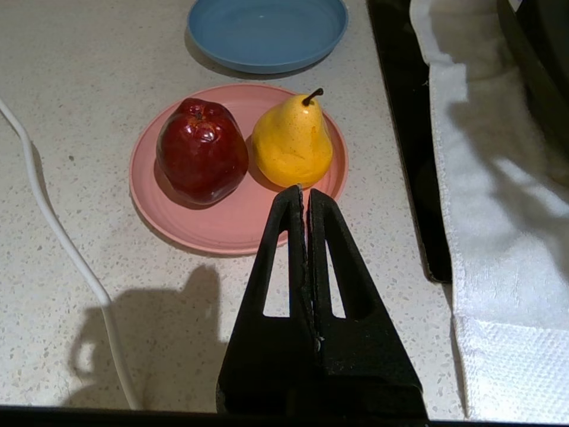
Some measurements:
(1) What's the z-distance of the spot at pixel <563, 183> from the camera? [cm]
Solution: Roughly 36.8 centimeters
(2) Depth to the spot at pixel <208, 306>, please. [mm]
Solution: Roughly 306 millimeters
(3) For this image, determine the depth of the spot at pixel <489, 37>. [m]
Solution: Roughly 0.484 meters
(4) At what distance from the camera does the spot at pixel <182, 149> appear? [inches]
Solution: Roughly 11.5 inches
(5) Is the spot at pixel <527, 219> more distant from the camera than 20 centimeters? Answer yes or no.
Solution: Yes
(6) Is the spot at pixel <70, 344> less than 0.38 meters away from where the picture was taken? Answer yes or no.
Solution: Yes
